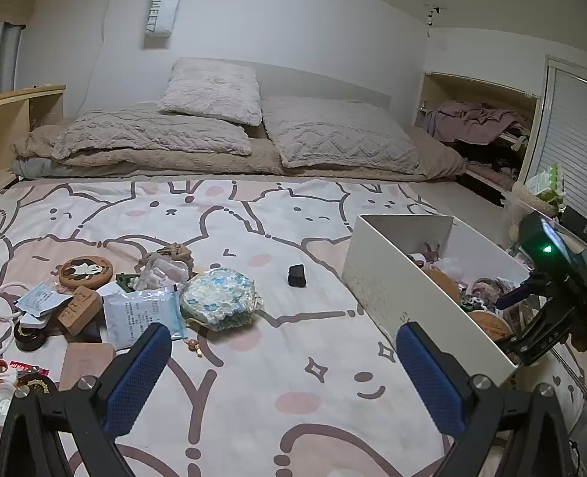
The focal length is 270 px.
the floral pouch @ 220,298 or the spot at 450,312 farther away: the floral pouch @ 220,298
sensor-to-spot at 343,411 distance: 231 millimetres
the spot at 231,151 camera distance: 819 millimetres
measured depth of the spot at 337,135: 965 millimetres
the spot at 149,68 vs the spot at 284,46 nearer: the spot at 149,68
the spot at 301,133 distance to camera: 932 millimetres
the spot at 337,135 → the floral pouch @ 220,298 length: 831 millimetres
